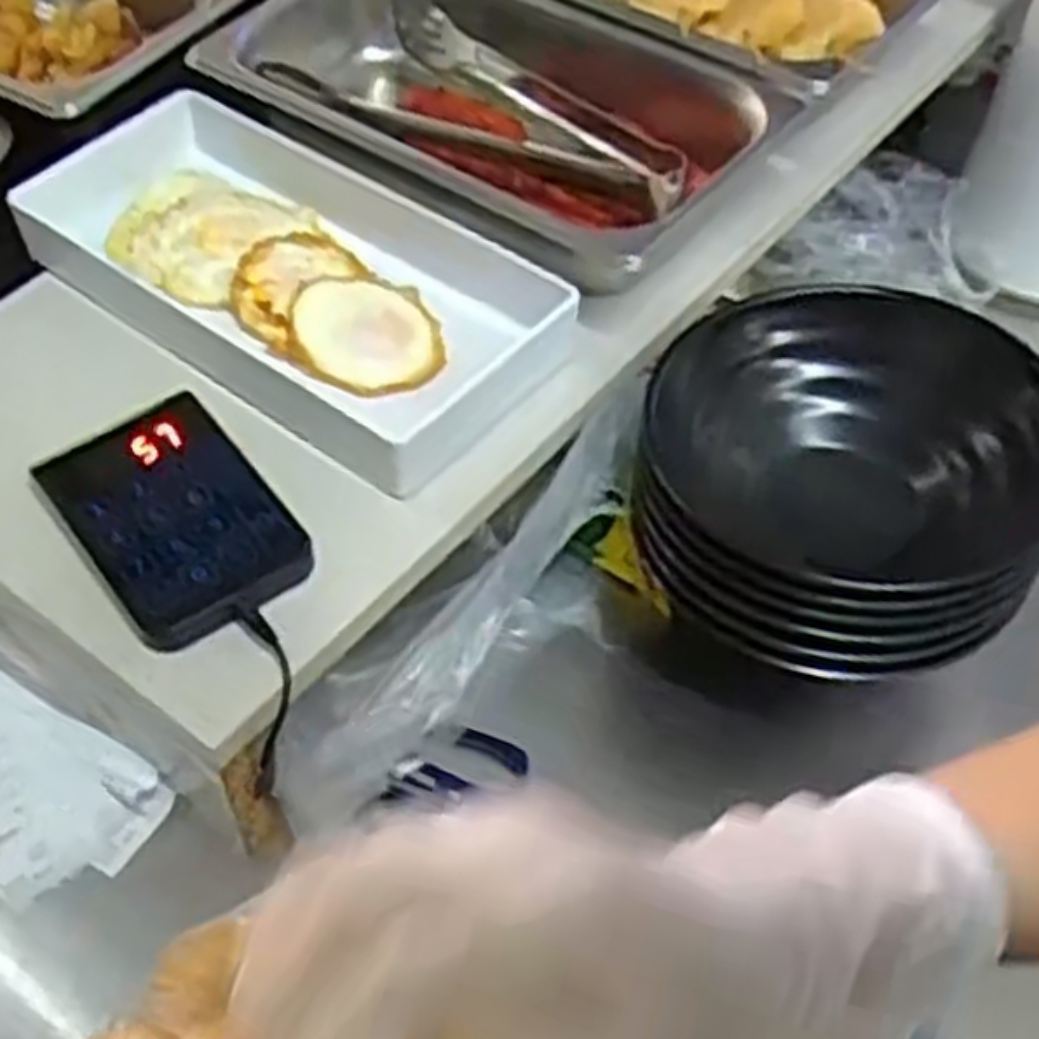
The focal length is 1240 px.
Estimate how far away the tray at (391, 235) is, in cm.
66.7
